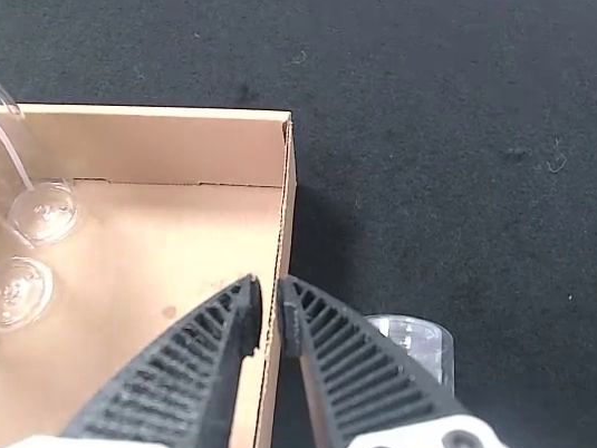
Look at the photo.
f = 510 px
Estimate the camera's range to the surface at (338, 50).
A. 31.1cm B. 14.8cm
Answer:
A
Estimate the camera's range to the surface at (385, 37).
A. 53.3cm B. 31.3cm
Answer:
B
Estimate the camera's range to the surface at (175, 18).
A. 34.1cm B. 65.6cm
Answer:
A
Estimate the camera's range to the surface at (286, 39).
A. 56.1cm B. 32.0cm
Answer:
B
